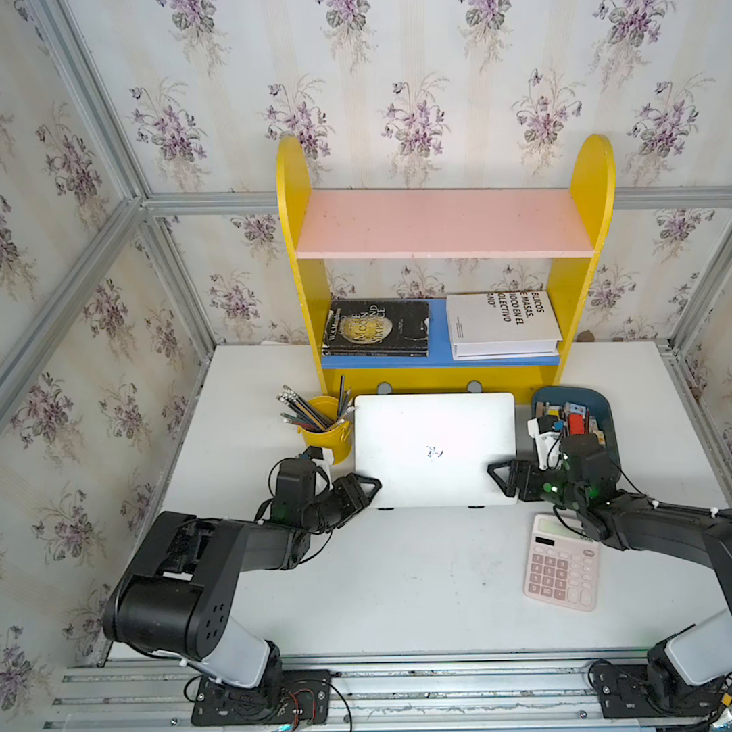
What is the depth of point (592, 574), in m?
0.850
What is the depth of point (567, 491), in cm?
77.7
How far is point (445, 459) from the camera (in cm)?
93.4
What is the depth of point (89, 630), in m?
0.826
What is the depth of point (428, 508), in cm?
94.4
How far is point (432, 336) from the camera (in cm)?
105.1
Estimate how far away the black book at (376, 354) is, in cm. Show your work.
Real size ≈ 20.9 cm
Opposite edges: (324, 355), (428, 353)
Apparent size = sqrt((428 - 324)^2 + (355 - 353)^2) = 104 px
Focal length ≈ 490 px
Depth = focal length * real size / apparent size = 490 * 20.9 / 104 = 98.5 cm
